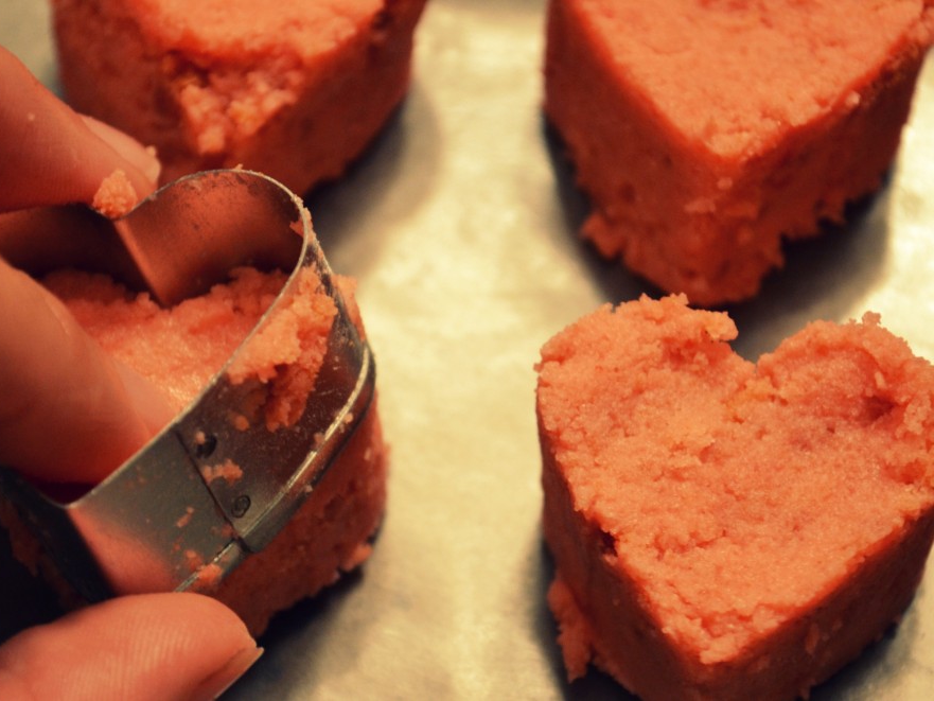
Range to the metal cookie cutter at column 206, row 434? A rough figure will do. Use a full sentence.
The metal cookie cutter at column 206, row 434 has a depth from the camera of 19 centimetres.
